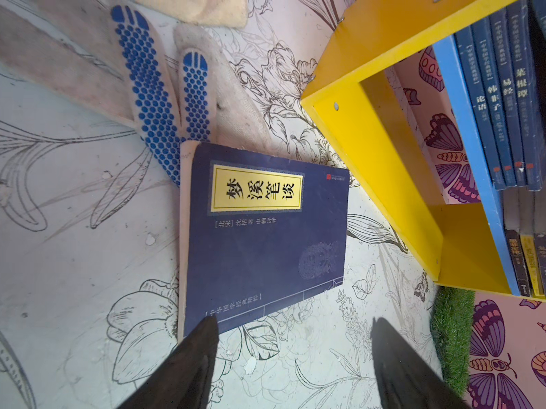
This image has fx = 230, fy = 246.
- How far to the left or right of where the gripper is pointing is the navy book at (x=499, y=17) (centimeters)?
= 14.7 right
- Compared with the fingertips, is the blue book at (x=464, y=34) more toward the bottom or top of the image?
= top
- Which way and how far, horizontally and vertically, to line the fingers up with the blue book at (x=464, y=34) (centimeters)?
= 12.5 right and 11.3 up
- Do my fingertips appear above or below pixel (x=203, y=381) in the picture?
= above
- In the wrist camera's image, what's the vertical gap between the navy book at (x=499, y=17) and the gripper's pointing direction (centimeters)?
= 12.2 up
